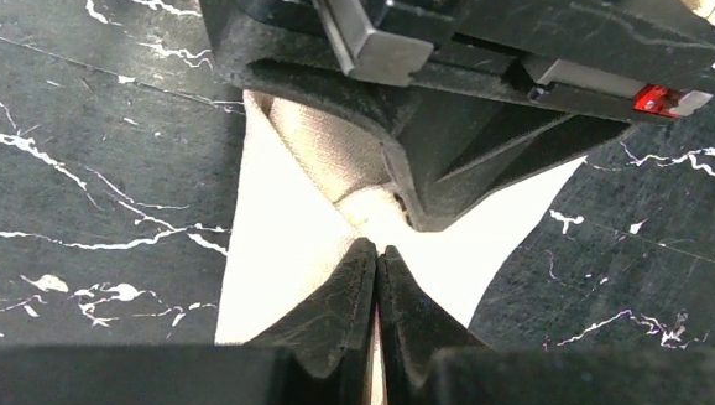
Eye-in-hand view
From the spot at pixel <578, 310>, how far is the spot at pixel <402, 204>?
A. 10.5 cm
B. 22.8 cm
A.
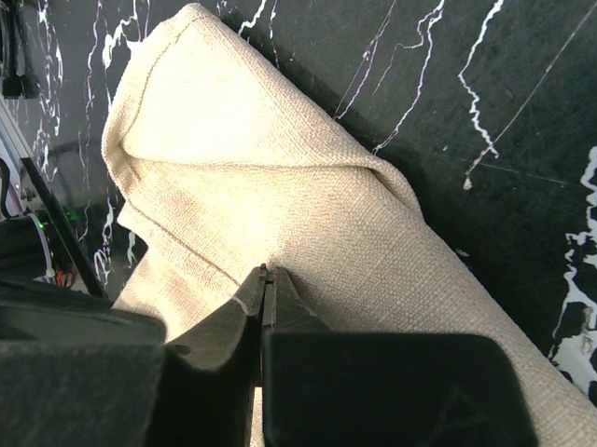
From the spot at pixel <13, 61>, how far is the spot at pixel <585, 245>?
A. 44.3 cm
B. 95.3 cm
A.
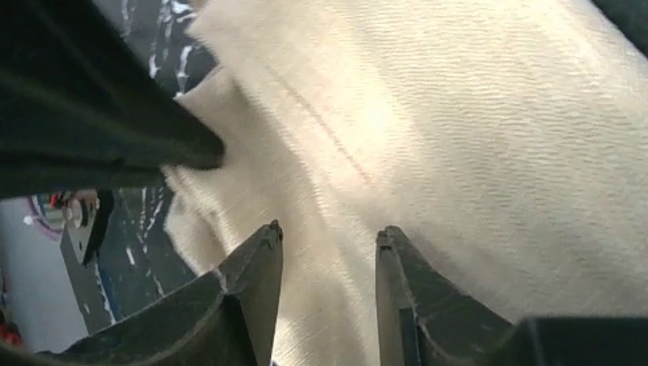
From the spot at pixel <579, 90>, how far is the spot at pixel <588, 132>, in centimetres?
0.9 cm
